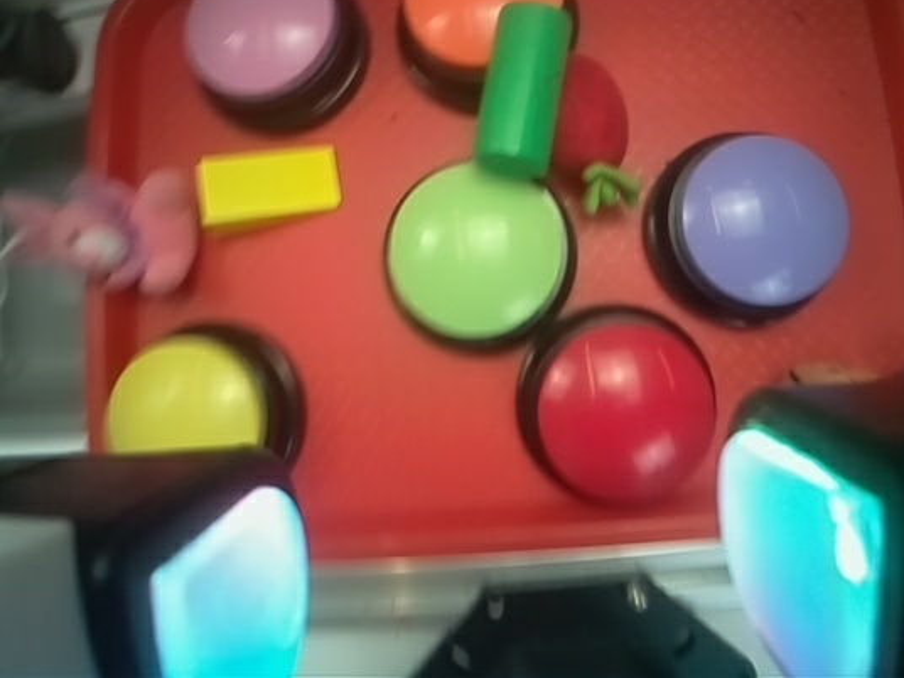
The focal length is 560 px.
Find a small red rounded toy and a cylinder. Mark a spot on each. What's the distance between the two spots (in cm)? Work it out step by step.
Small red rounded toy: pixel (589, 112), depth: about 22.0 cm
Cylinder: pixel (521, 88), depth: about 20.3 cm
Difference in the image plane: about 2.7 cm
Depth difference = 22.0 - 20.3 = 1.7 cm
Straight-line distance = sqrt(difference in the image plane^2 + depth difference^2) = sqrt(2.7^2 + 1.7^2) = 3.2 cm
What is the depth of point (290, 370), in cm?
25.2
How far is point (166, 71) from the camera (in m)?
0.275
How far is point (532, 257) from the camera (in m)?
0.231
